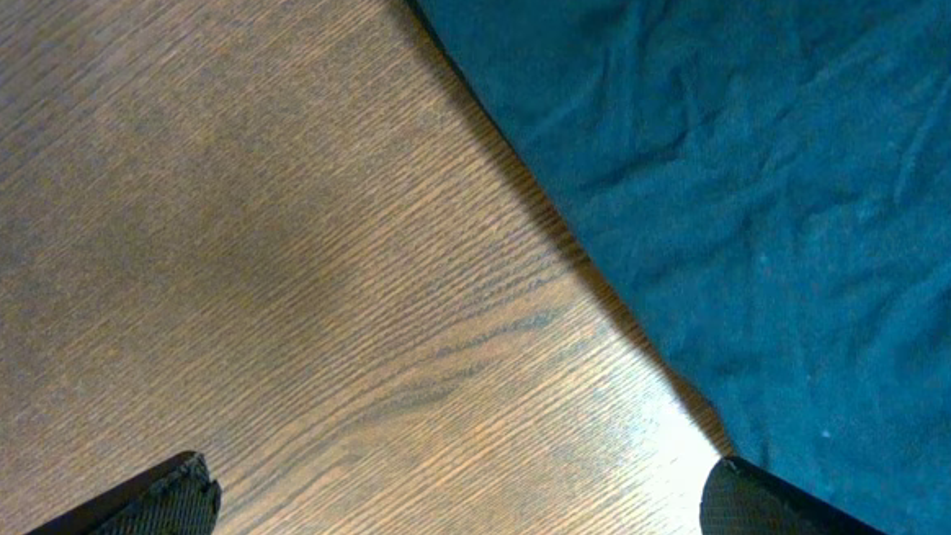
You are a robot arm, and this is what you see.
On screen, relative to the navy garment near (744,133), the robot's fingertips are lower.
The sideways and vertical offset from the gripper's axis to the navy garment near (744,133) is 10 centimetres to the right and 4 centimetres up.
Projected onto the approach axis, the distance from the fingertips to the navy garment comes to 12 centimetres.
